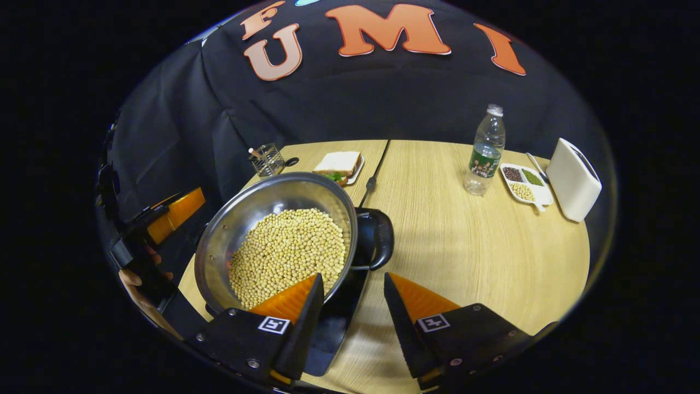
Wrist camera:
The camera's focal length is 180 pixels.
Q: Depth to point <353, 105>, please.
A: 0.45 meters from the camera.
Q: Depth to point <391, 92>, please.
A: 0.39 meters from the camera.
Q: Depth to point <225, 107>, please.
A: 0.48 meters from the camera.
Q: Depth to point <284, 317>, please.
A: 0.08 meters from the camera.
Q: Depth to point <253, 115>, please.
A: 0.51 meters from the camera.
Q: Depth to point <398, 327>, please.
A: 0.08 meters from the camera.
